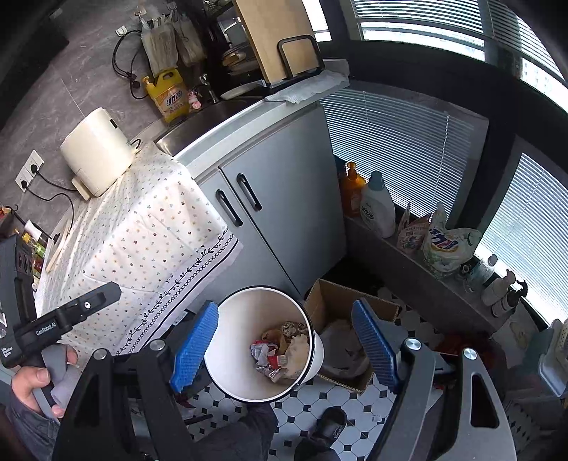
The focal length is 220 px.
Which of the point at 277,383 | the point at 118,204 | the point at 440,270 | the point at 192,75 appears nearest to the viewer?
the point at 118,204

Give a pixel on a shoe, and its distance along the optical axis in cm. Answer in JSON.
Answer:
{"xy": [327, 422], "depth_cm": 70.3}

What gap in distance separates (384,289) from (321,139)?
789mm

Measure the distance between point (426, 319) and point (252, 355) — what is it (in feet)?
2.69

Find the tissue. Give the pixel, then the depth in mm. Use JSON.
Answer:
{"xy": [298, 349], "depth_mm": 529}

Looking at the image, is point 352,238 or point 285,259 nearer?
point 285,259

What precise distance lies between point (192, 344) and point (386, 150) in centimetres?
74.7

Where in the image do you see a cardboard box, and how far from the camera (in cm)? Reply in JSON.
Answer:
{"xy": [341, 305], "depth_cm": 74.9}

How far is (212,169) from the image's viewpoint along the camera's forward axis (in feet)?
1.43

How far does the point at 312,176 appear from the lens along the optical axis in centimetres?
63.1

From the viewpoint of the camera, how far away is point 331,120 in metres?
0.71

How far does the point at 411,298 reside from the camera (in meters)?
0.86

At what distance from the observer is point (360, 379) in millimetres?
648

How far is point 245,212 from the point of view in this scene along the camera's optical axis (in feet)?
1.83

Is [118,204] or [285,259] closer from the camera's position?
[118,204]

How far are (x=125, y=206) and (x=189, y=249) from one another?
182 millimetres

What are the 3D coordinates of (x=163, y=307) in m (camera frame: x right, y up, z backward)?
(-0.327, -0.177, -0.513)

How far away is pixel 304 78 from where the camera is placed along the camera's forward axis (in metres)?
0.48

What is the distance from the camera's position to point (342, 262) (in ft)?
3.66

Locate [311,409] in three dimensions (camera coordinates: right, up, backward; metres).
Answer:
(0.129, -0.776, -0.796)
